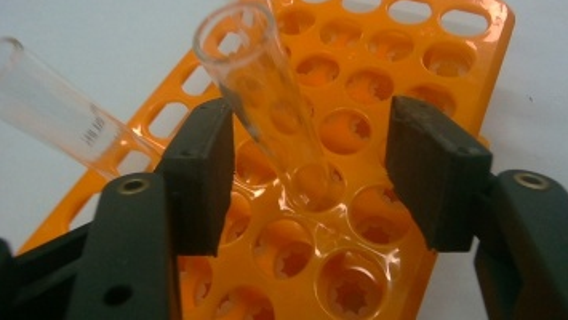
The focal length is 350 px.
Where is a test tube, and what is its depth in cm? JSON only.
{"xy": [7, 82], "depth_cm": 6.7}
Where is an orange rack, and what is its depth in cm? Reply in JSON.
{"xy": [386, 36], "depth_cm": 14.7}
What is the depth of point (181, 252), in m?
0.077
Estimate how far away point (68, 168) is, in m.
0.197
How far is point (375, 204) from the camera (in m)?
0.110
